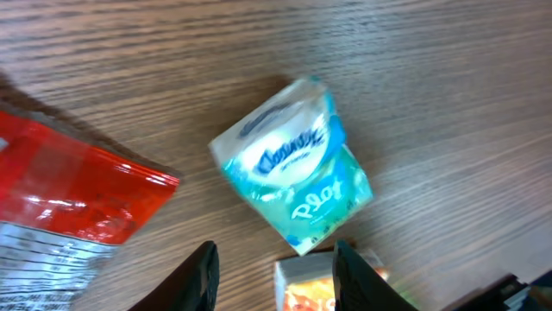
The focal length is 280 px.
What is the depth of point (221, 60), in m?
0.11
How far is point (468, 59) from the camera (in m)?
0.17
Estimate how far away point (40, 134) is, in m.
0.09
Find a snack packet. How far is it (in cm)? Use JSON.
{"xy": [285, 158], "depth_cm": 10.1}
